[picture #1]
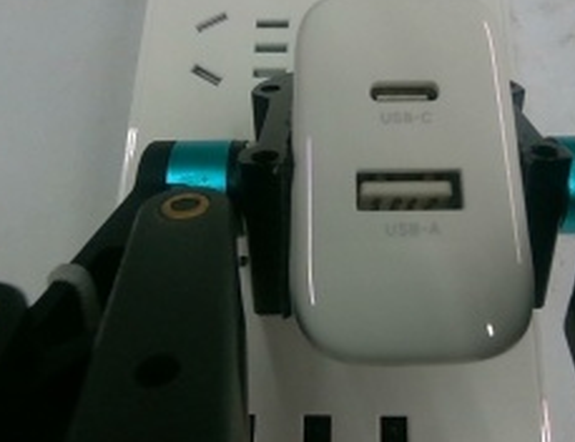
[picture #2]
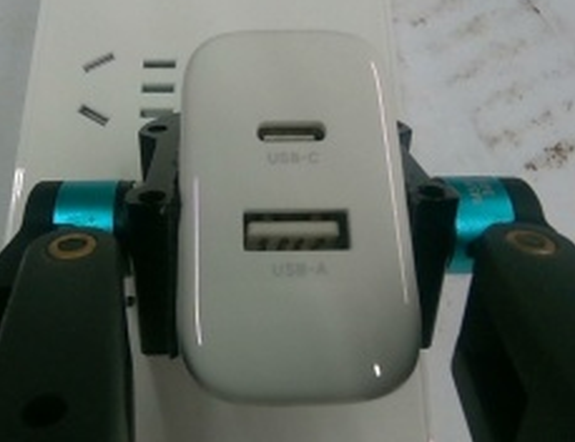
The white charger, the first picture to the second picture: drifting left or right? left
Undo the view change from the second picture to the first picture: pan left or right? right
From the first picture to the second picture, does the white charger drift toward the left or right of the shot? left
